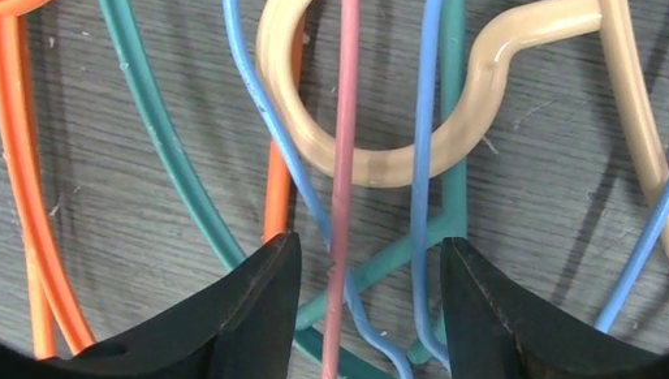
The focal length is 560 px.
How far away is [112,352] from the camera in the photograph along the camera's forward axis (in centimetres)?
7.6

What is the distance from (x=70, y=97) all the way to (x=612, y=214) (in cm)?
17.5

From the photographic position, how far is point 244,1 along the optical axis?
170mm

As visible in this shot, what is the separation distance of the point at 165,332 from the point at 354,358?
10.2 centimetres

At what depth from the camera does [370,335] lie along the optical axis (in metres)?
0.170

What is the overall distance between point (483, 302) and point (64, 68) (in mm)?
162

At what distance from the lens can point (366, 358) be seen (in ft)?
0.595

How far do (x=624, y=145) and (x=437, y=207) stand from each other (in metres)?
0.054

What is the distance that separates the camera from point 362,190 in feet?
0.563

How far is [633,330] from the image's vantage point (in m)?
0.159

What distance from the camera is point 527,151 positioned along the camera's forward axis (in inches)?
6.16

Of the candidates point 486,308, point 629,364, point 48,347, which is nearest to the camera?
point 629,364

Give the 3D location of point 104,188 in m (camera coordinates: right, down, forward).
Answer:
(-0.078, -0.001, 0.198)

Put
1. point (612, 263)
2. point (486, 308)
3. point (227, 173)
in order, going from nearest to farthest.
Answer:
point (486, 308)
point (612, 263)
point (227, 173)

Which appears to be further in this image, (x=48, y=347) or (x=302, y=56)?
(x=48, y=347)

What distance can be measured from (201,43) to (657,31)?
131mm

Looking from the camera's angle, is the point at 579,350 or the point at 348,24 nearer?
the point at 579,350

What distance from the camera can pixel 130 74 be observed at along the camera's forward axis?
0.505 ft

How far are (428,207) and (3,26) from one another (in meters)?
0.136

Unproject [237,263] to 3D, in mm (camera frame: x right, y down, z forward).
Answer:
(-28, 21, 166)

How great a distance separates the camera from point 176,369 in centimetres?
6.5

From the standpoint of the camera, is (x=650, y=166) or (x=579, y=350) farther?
(x=650, y=166)

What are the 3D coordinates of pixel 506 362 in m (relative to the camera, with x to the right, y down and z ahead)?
(0.024, 0.024, 0.076)
